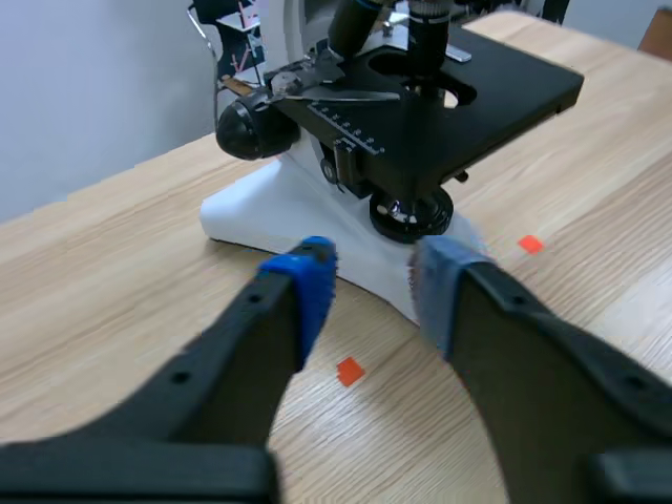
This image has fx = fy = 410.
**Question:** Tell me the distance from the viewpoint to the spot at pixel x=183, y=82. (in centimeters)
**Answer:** 148.0 cm from the camera.

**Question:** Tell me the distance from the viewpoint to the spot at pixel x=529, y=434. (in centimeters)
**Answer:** The spot at pixel x=529, y=434 sits about 9.2 cm away.

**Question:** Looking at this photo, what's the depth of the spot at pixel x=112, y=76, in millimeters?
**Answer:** Depth: 1269 mm.

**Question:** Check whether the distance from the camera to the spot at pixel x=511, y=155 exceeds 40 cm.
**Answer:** Yes.

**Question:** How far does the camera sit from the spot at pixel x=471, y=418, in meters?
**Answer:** 0.294 m or so.

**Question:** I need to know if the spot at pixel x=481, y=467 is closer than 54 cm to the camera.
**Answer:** Yes.

